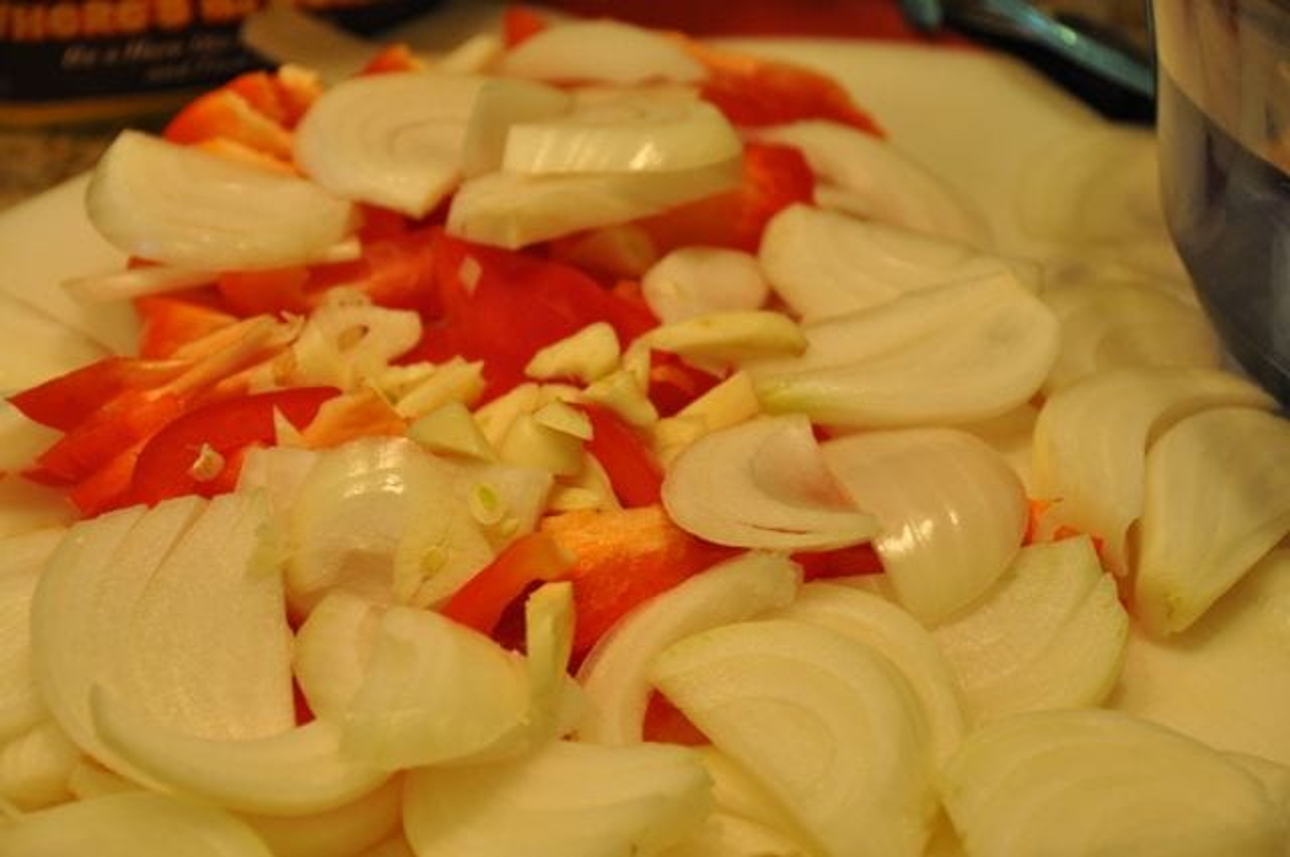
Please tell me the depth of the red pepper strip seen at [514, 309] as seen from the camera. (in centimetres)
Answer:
52.2 cm
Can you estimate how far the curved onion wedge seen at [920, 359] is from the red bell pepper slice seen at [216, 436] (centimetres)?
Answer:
13.3 cm
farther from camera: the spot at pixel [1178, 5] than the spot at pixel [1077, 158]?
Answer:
no
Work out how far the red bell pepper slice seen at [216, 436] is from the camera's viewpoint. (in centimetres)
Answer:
48.5 cm
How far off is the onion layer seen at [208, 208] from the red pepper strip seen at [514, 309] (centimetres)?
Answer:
6.5 cm
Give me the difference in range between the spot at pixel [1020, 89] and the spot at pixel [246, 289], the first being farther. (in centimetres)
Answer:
11.7 cm
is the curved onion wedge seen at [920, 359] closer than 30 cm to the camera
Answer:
no
